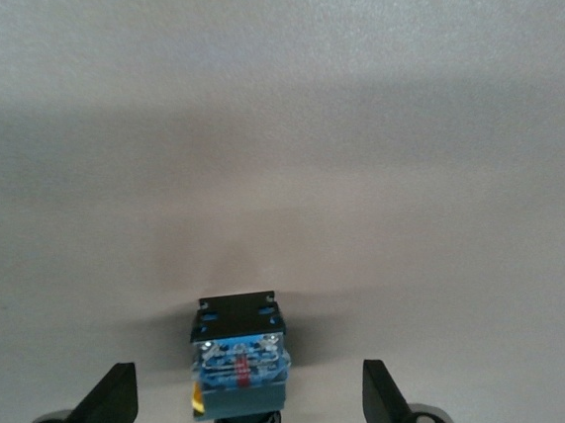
<question>Give me the range from the camera to point column 543, row 306.
a) 0.341 m
b) 0.189 m</question>
<answer>b) 0.189 m</answer>
<question>i need the depth for point column 334, row 0
a) 0.067 m
b) 0.457 m
c) 0.127 m
d) 0.241 m</question>
<answer>c) 0.127 m</answer>
<question>Compare the depth of point column 41, row 255 and point column 10, row 45; which is closer to the camera?
a) point column 41, row 255
b) point column 10, row 45</question>
<answer>b) point column 10, row 45</answer>
<question>Could you estimate how far point column 536, row 125 is from the camera?
a) 0.264 m
b) 0.153 m
c) 0.453 m</question>
<answer>b) 0.153 m</answer>
<question>Point column 35, row 413 is how far from the camera?
a) 0.105 m
b) 0.165 m</question>
<answer>b) 0.165 m</answer>
<question>Point column 334, row 0 to point column 543, row 306, how far?
a) 0.173 m
b) 0.349 m
c) 0.086 m
d) 0.043 m</question>
<answer>a) 0.173 m</answer>
<question>From where this photo was taken, how far away is point column 28, row 175?
a) 0.273 m
b) 0.131 m</question>
<answer>b) 0.131 m</answer>
<question>So how far is point column 41, row 255 from point column 35, row 413?
a) 0.080 m
b) 0.037 m</question>
<answer>a) 0.080 m</answer>
